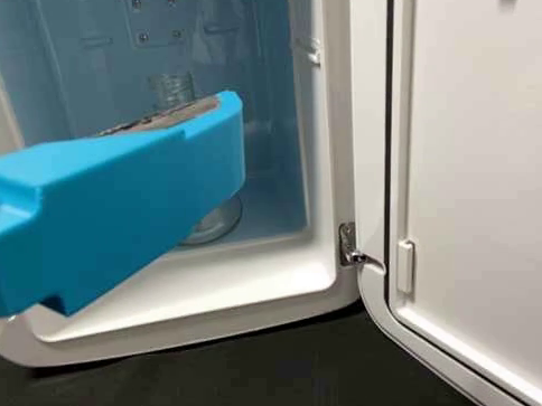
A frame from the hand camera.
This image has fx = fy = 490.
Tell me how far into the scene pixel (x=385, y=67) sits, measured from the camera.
about 25.6 centimetres

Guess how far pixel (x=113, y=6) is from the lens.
about 43.1 centimetres

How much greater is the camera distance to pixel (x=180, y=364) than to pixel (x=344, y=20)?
about 6.7 centimetres

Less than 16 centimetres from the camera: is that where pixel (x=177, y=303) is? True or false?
false

